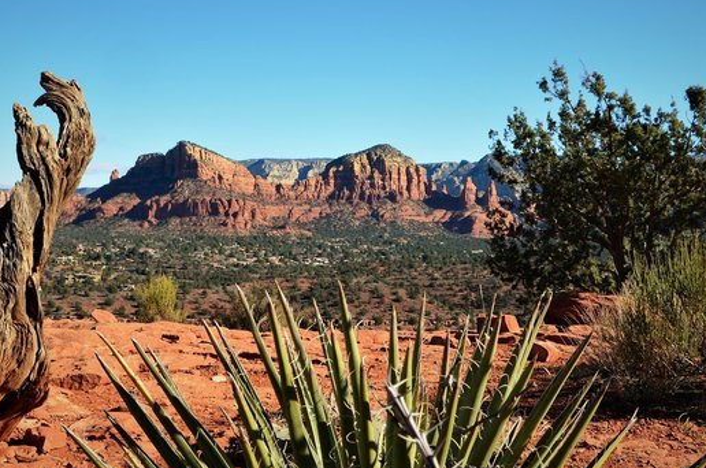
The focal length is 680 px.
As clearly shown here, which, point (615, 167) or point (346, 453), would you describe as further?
point (615, 167)

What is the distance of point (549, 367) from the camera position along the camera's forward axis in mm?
7602

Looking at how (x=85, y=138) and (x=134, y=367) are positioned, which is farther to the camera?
(x=134, y=367)

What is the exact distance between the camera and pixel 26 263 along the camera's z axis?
13.8 feet

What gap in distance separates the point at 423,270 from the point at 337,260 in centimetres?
1368

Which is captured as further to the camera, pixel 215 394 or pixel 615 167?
pixel 615 167

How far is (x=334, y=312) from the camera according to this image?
82.6ft

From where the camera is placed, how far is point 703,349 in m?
6.34

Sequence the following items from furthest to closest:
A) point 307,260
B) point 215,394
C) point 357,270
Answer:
point 307,260 > point 357,270 > point 215,394

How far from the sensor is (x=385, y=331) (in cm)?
1266

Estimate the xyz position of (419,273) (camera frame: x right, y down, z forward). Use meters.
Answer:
(4.39, 2.60, 46.01)

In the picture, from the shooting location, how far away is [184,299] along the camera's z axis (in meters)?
31.0

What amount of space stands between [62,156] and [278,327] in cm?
333

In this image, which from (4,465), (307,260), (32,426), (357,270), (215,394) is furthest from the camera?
(307,260)

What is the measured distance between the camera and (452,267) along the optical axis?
1858 inches

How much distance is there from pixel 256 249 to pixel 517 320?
5606 centimetres

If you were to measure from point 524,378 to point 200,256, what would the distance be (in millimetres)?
59190

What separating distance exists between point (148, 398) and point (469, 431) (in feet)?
2.82

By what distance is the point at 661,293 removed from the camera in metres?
6.82

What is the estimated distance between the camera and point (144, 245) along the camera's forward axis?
225 ft

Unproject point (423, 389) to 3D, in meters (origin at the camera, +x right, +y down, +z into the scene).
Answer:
(0.23, 0.52, 2.32)

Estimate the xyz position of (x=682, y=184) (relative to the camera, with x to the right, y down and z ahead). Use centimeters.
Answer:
(691, -106, 1472)

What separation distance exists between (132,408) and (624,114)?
1516 centimetres
